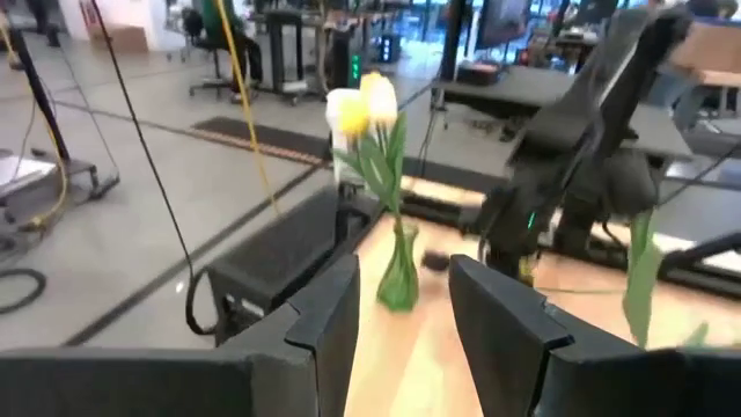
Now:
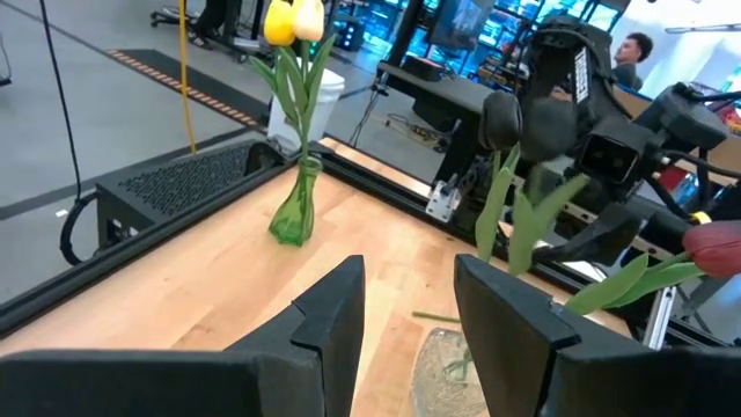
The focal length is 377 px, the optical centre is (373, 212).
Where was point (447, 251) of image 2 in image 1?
[560, 275]
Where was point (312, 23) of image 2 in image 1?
[386, 110]
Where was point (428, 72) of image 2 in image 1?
[485, 77]
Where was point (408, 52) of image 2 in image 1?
[459, 62]
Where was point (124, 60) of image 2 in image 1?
[198, 133]
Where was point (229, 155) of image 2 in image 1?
[313, 211]
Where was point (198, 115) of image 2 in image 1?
[271, 168]
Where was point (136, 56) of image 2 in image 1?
[207, 127]
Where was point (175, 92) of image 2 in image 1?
[248, 151]
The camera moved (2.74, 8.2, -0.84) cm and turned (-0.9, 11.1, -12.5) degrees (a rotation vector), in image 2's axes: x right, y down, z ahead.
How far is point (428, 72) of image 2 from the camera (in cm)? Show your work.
Same point in image 1: (485, 77)
Lens distortion: small
Without the rotation = (485, 77) rotated by (0.9, -11.1, 12.5) degrees = (436, 95)
Parallax in y = 95 - 72 = 23 px
Pixels from centre = 95 - 212 = -117 px
Depth = (focal length * move down - pixels from centre * move ahead) / parallax = (377 * 8.2 - (-117) * (-0.84)) / 23 = (3091.4 - 98.28) / 23 = 2993.12 / 23 = 130.1 cm
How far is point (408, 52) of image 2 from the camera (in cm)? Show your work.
Same point in image 1: (459, 62)
Lens distortion: small
Without the rotation = (459, 62) rotated by (0.9, -11.1, 12.5) degrees = (415, 74)
Parallax in y = 74 - 52 = 22 px
Pixels from centre = 74 - 212 = -138 px
Depth = (focal length * move down - pixels from centre * move ahead) / parallax = (377 * 8.2 - (-138) * (-0.84)) / 22 = (3091.4 - 115.92) / 22 = 2975.48 / 22 = 135.2 cm
